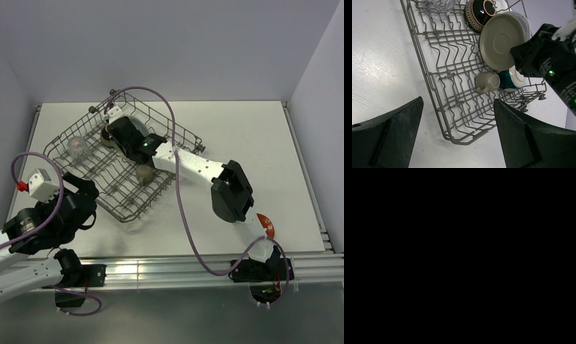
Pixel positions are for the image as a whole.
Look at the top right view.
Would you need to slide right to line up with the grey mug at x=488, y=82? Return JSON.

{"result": true}

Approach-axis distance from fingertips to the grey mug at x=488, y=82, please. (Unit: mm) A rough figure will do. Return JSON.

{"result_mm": 178}

